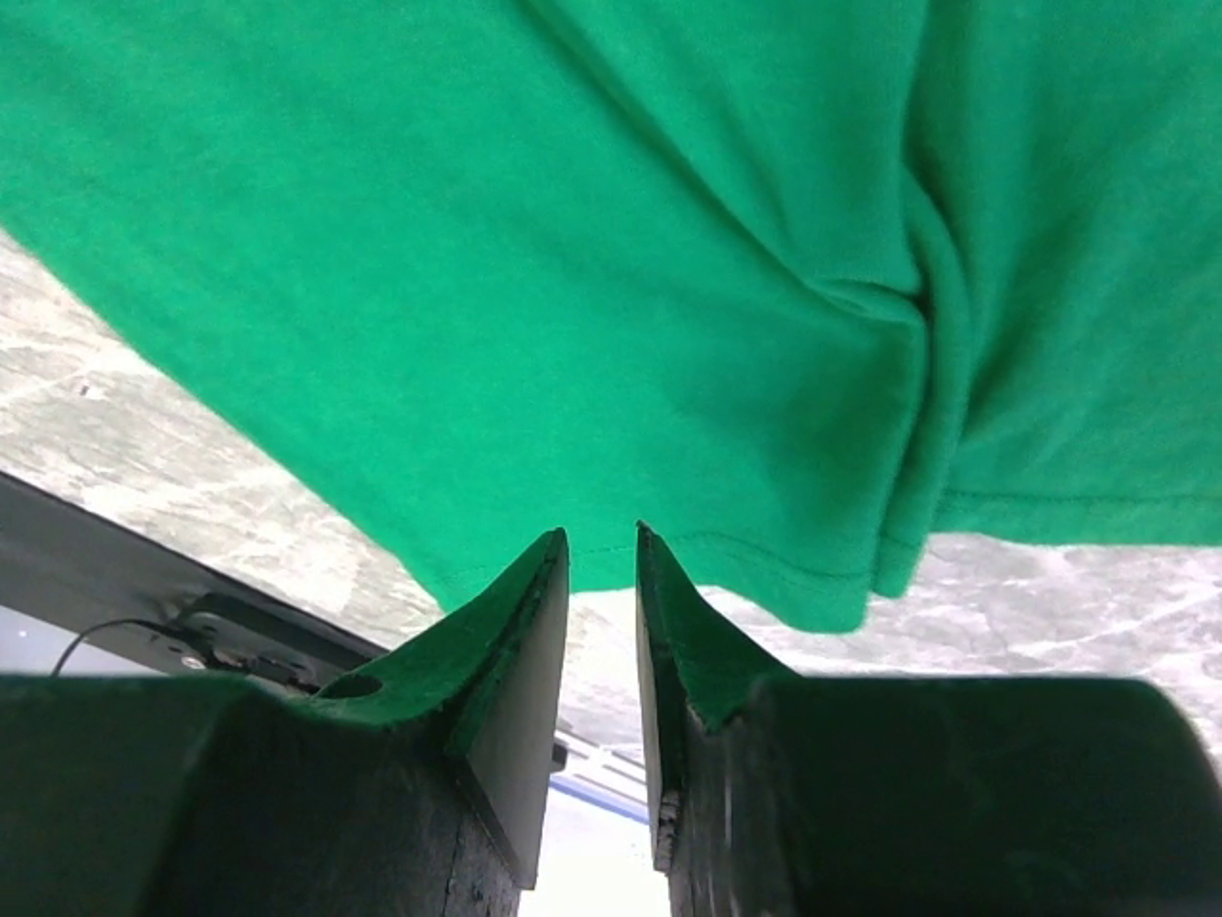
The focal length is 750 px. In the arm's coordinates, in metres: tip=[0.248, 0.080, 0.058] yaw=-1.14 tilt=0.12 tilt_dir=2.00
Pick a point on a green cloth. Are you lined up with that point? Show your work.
Green cloth: at (808, 285)
Going straight down, the gripper lands at: (629, 380)
Gap right in the image ~ 0.036 m
Gap up in the image ~ 0.033 m
Image right, in the arm's axes = (cos(yaw), sin(yaw)) = (cos(-1.14), sin(-1.14)) = (0.418, -0.909)
Image up, in the arm's axes = (-sin(yaw), cos(yaw)) = (0.909, 0.418)
Move = gap right * image right + gap up * image up = 0.036 * (0.418, -0.909) + 0.033 * (0.909, 0.418) = (0.045, -0.019) m
Target = tip + move = (0.248, 0.080) + (0.045, -0.019) = (0.293, 0.061) m
Length of the move = sqrt(0.045**2 + (-0.019)**2) = 0.049 m
Lined up (within 0.02 m)? 0.049 >= 0.02, so no
